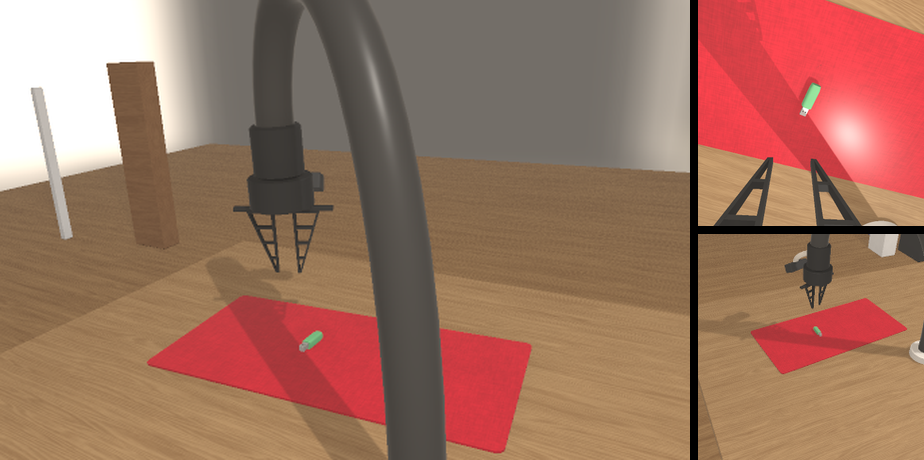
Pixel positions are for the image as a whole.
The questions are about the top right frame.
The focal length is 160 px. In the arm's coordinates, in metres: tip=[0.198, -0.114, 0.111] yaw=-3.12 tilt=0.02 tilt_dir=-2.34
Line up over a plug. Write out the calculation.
Plug: at (810, 98)
Where the gripper would land: (792, 101)
Gap right in the picture ≈ 0.021 m
Gap up in the picture ≈ 0.011 m
Picture right, in the arm's axes = (cos(yaw), sin(yaw)) = (cos(-3.12), sin(-3.12)) = (-1.000, -0.022)
Picture up, in the arm's axes = (-sin(yaw), cos(yaw)) = (0.022, -1.000)
Move = gap right × picture right + gap up × picture up = 0.021 × (-1.000, -0.022) + 0.011 × (0.022, -1.000) = (-0.021, -0.011) m
New position = tip + move = (0.198, -0.114) + (-0.021, -0.011) = (0.177, -0.125) m
Length of the move = √((-0.021)² + (-0.011)²) = 0.024 m
Lined up to begin with (within 0.02 m)? 0.024 ≥ 0.02, so no
